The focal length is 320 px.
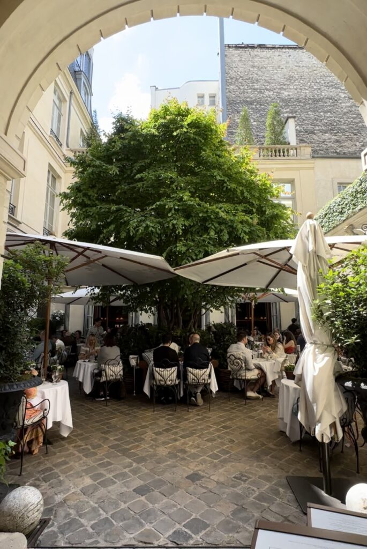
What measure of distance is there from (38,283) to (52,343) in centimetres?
584

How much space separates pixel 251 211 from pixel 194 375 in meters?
4.33

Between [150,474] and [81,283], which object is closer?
[150,474]

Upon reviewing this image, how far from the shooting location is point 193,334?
6.52 metres

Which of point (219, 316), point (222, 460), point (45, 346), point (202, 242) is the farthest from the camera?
point (219, 316)

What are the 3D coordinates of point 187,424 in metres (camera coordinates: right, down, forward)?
(0.06, 2.38, 5.05)

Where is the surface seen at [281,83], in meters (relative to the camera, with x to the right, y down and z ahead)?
(6.44, -12.57, 21.09)

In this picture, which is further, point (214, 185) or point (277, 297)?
point (277, 297)

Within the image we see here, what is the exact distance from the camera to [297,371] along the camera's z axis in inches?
128

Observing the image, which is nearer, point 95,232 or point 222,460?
point 222,460

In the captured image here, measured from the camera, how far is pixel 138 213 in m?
7.45

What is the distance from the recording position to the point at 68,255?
6551 mm

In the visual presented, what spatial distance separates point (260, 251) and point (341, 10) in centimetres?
317

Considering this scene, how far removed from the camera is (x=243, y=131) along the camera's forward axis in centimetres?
1750

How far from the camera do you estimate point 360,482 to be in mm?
3305

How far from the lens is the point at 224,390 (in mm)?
7438

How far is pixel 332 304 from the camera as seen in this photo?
9.29 ft

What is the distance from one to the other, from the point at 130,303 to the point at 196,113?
5382mm

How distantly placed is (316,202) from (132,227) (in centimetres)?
1209

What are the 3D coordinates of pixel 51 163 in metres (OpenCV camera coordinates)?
(-5.59, -4.68, 13.51)

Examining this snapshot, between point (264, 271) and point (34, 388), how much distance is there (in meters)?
4.64

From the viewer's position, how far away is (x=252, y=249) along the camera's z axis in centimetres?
468

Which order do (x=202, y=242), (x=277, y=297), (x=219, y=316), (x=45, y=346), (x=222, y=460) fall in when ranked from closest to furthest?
(x=222, y=460) → (x=45, y=346) → (x=202, y=242) → (x=277, y=297) → (x=219, y=316)
